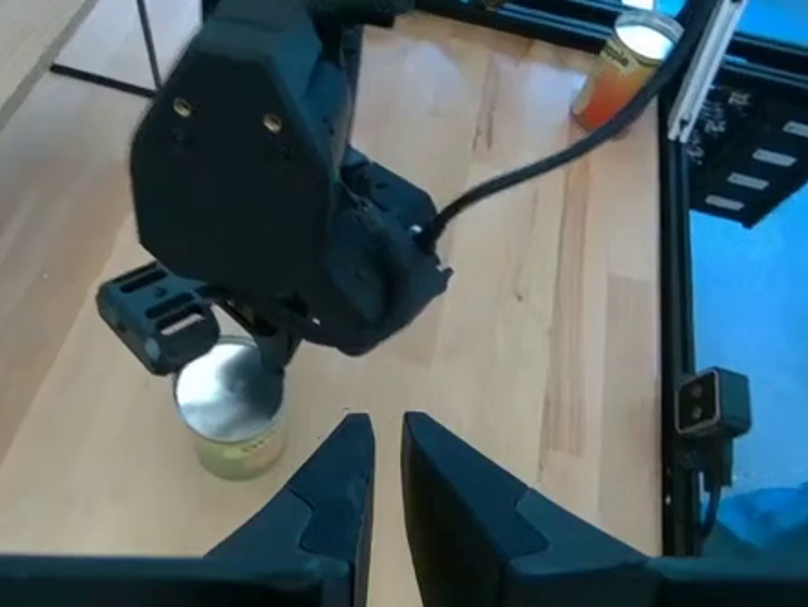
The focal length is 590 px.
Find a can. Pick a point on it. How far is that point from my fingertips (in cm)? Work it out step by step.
Where the fingertips would meet: at (380, 438), depth ≈ 11.0 cm
Can: at (229, 390), depth ≈ 35.1 cm
Forward = object depth − fingertip depth = 35.1 − 11.0 = 24.1 cm
Right of the fingertips ≈ -6.7 cm
Down from the fingertips ≈ 1.4 cm
Distance = √(forward² + right² + down²) = √(24.1² + (-6.7)² + 1.4²) = 25.1 cm
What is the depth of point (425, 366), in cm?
47.7
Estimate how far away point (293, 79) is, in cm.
16.0
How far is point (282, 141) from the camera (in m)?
0.163
